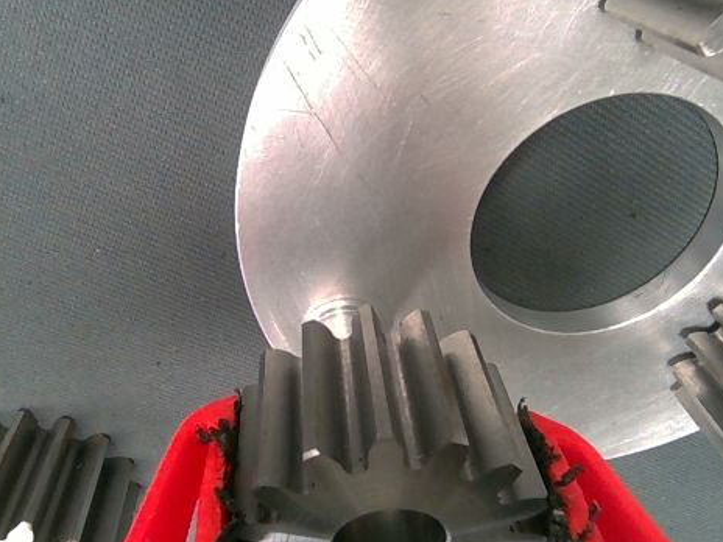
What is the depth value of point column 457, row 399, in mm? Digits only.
84

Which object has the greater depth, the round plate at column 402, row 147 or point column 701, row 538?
point column 701, row 538

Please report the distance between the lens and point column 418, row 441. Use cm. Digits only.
7.7

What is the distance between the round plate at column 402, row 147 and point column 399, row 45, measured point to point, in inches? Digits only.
0.7

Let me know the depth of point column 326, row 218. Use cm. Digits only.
11.2

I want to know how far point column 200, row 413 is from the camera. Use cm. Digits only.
8.7

